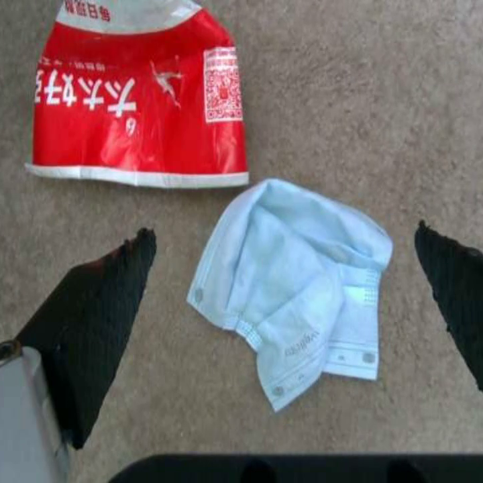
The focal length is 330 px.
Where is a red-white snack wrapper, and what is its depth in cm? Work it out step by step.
Location: (138, 111)
Opposite edges: (35, 94), (241, 94)
Size in pixels = 241 − 35 = 206 px
True size ≈ 15.0 cm
Distance = focal length × true size / size in pixels = 330 × 15.0 / 206 = 24.0 cm
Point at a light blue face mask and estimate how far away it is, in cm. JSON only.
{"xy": [295, 285], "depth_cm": 20.2}
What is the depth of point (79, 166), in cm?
23.2
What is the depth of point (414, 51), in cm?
25.5
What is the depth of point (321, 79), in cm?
25.6
